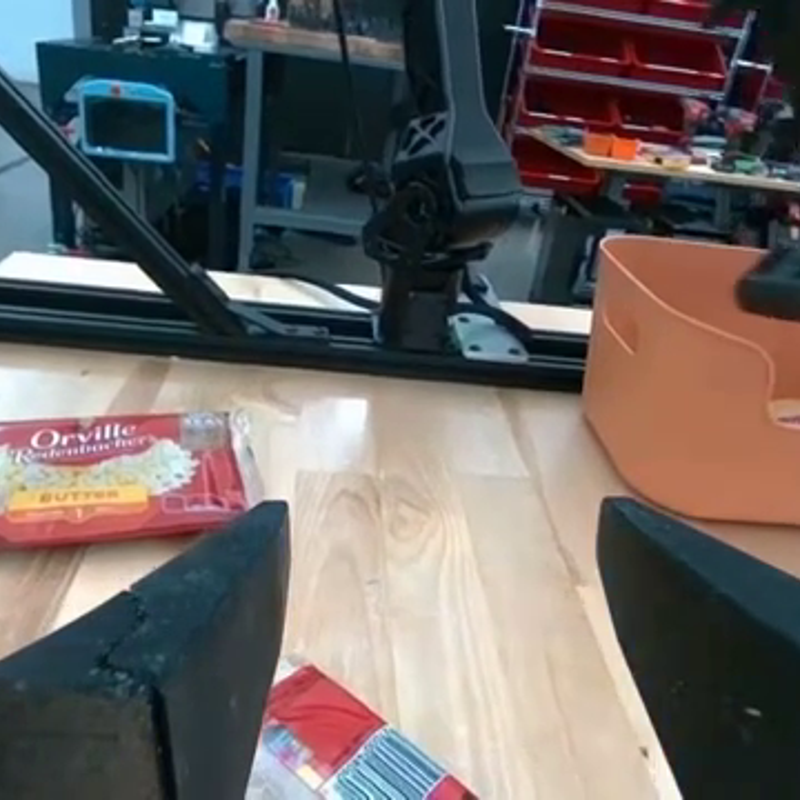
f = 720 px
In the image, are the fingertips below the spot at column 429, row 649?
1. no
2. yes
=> 1
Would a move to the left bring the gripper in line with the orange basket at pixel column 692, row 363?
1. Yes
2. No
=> 2
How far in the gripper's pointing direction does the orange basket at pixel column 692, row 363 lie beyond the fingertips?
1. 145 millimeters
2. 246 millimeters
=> 2
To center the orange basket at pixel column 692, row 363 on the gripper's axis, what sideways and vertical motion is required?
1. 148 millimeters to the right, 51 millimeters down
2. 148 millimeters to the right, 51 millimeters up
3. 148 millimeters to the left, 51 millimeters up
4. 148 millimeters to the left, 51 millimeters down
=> 1
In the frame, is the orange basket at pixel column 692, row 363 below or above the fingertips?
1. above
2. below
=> 1
